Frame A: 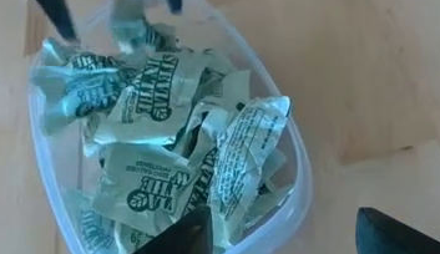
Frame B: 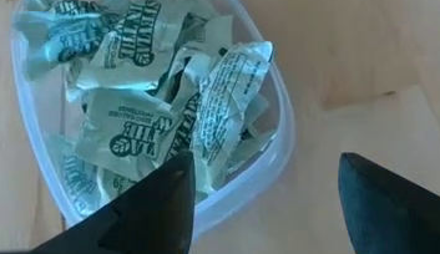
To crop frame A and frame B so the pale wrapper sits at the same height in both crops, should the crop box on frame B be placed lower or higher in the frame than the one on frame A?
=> higher
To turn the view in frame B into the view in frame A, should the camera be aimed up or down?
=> up
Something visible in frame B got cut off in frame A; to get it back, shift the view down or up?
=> down
